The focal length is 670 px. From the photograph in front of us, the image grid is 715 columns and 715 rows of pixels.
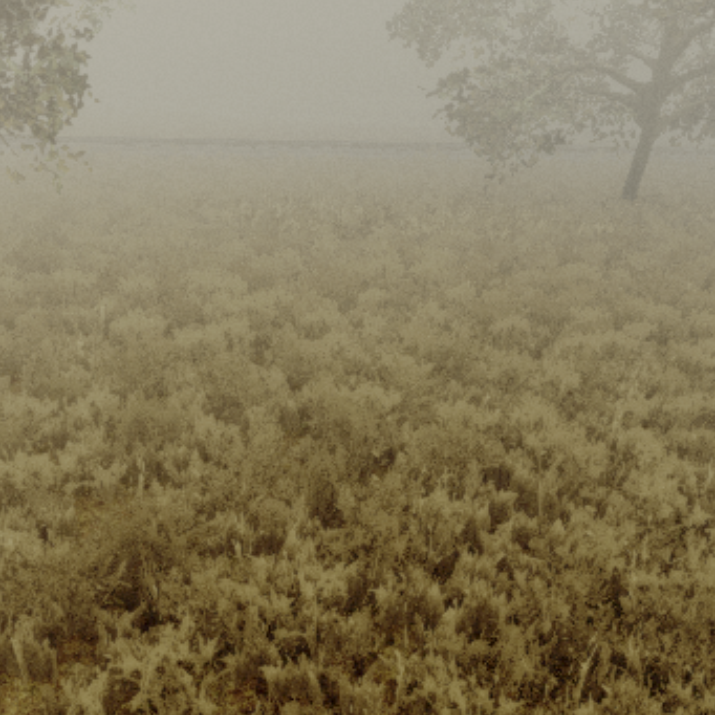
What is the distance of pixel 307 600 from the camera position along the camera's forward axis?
438 centimetres

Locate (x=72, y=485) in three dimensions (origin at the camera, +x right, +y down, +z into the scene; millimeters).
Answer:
(-2301, 1026, 5153)

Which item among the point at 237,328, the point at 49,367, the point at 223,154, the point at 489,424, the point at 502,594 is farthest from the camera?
the point at 223,154

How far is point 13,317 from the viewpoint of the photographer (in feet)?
28.1

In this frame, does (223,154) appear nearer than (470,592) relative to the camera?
No

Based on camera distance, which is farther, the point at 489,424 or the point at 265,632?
the point at 489,424

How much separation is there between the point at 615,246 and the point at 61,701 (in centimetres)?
1429

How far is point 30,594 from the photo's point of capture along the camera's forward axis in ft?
13.0

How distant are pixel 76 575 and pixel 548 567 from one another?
3361mm

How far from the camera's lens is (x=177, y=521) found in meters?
4.97

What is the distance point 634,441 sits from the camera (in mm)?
6814

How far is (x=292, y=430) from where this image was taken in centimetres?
709

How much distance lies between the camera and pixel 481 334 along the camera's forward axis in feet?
31.0

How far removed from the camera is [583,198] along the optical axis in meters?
22.5

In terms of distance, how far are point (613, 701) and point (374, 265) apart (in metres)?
8.84

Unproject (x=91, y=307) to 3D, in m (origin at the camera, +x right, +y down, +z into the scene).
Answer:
(-4.05, -0.77, 9.70)

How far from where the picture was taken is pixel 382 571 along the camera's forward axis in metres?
4.70

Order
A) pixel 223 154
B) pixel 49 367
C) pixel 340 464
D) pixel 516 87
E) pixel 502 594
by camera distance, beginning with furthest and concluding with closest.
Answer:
pixel 223 154 → pixel 516 87 → pixel 49 367 → pixel 340 464 → pixel 502 594

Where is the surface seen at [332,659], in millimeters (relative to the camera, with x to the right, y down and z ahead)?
(-184, 1923, 4329)

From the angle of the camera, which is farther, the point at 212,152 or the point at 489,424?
the point at 212,152

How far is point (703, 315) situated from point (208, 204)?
11475 millimetres

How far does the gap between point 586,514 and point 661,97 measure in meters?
18.4

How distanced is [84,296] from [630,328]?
7.90 meters
